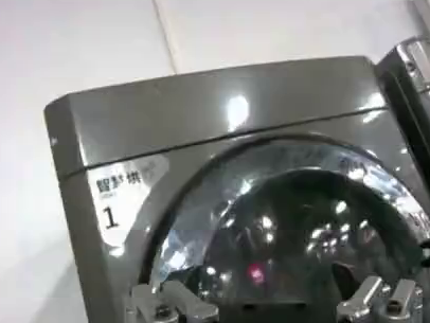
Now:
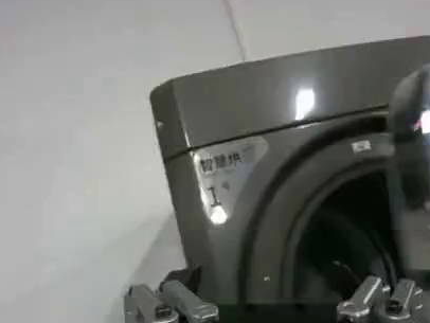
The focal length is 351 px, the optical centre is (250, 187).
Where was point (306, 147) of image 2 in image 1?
[209, 166]
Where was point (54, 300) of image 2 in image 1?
out of view
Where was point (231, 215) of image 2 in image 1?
[129, 237]
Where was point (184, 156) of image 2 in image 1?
[80, 175]
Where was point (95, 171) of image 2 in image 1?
[6, 183]
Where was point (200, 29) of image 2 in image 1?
[127, 35]
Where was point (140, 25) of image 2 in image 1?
[60, 28]
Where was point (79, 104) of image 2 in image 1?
out of view
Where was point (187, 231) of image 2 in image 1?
[83, 254]
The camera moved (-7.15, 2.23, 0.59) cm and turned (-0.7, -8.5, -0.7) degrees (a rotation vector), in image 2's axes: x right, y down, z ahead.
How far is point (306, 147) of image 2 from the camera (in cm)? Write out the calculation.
Same point in image 1: (209, 166)
Lens distortion: small
With the camera's turn undone = (209, 166) rotated by (0.7, 8.5, 0.7) degrees = (262, 162)
Parallax in x = 262 - 306 = -44 px
Pixels from centre = 262 - 250 = 12 px
Depth = (focal length × move right - pixels from centre × move ahead) / parallax = (351 × (-7.15) - 12 × 0.59) / (-44) = (-2509.65 - 7.08) / (-44) = -2516.73 / (-44) = 57.2 cm
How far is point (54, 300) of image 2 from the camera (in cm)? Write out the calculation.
Same point in image 1: out of view, so can't triangulate
Depth by eye ≈ 105.7 cm
